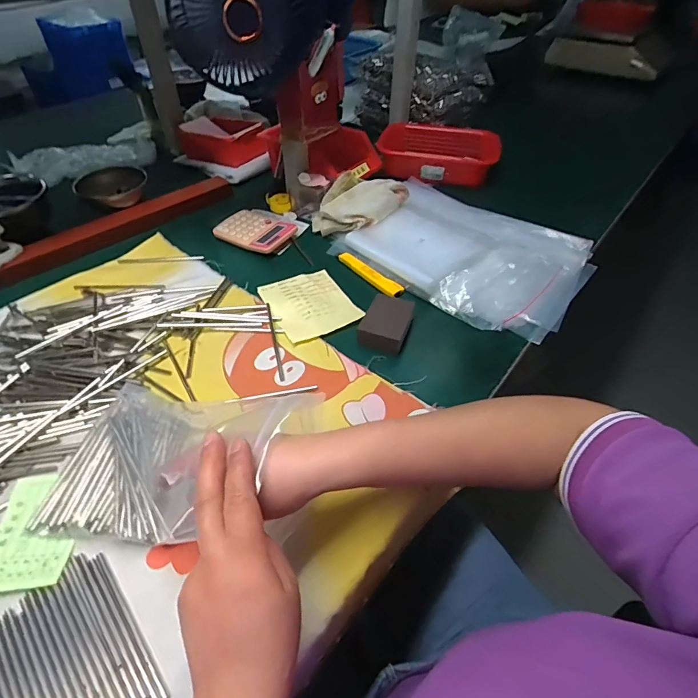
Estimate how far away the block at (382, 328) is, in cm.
50.7
